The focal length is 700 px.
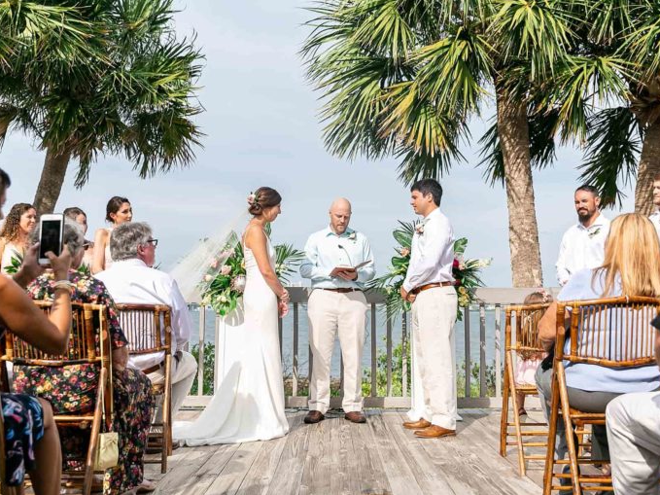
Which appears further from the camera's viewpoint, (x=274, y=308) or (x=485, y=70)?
(x=485, y=70)

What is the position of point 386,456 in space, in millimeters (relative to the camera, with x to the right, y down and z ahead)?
(368, 1365, 4561)

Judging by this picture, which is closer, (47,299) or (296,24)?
(47,299)

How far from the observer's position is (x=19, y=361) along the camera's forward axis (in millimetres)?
2959

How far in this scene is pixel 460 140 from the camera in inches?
427

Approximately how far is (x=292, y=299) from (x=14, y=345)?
11.6ft

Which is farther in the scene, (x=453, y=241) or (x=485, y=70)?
(x=485, y=70)

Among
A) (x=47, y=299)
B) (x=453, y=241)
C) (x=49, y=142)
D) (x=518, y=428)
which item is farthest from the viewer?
(x=49, y=142)

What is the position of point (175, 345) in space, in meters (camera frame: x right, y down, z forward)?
(-0.98, 0.62, 4.43)

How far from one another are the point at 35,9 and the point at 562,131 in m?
8.14

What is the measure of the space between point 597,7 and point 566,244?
5.03 metres

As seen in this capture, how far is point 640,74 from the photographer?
9214mm

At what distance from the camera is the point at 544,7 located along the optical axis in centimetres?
897

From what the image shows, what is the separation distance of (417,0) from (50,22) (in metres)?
5.74

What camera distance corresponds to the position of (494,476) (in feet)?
13.3

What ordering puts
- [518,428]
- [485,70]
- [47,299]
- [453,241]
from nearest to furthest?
[47,299] → [518,428] → [453,241] → [485,70]

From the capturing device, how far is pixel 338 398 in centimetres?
631

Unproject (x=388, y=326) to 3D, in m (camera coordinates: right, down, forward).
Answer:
(0.54, 0.73, 6.51)

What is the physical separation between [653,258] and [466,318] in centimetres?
331

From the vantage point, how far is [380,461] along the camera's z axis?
4417 millimetres

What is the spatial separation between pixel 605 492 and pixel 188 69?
11934mm

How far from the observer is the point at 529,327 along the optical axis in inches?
170

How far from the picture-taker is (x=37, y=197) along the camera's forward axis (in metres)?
12.8
